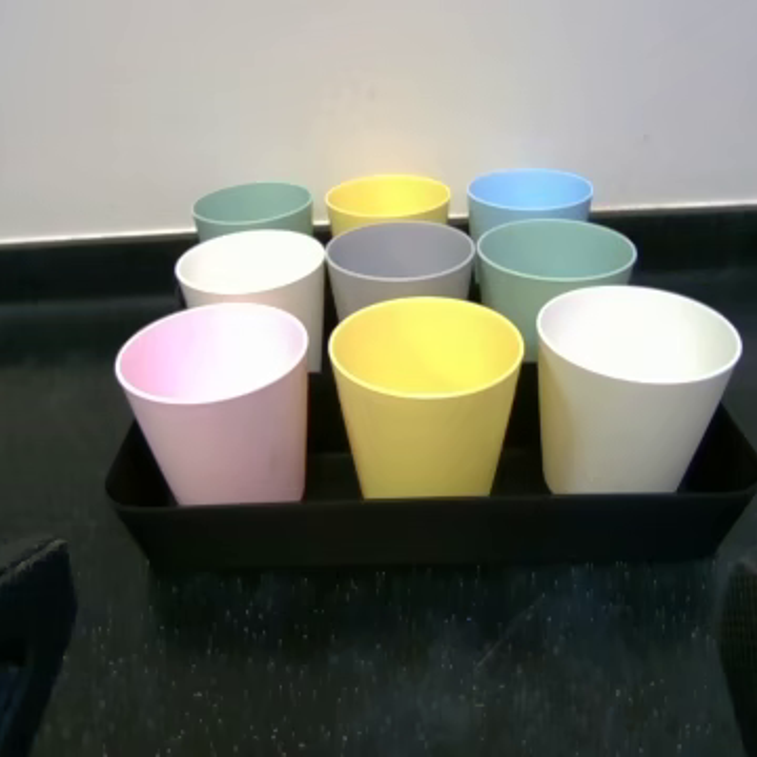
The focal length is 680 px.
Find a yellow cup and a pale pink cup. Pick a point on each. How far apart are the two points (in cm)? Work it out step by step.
Yellow cup: pixel (427, 350), depth ≈ 30.4 cm
Pale pink cup: pixel (213, 375), depth ≈ 30.6 cm
Offset in the image plane ≈ 9.7 cm
Depth offset = 30.6 - 30.4 = 0.2 cm
Distance = √(offset in the image plane² + depth offset²) = √(9.7² + 0.2²) = 9.7 cm
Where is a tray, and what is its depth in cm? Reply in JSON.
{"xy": [522, 524], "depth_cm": 26.7}
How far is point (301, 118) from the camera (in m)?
0.45
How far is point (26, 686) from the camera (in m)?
0.09
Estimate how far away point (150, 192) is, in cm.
48.6
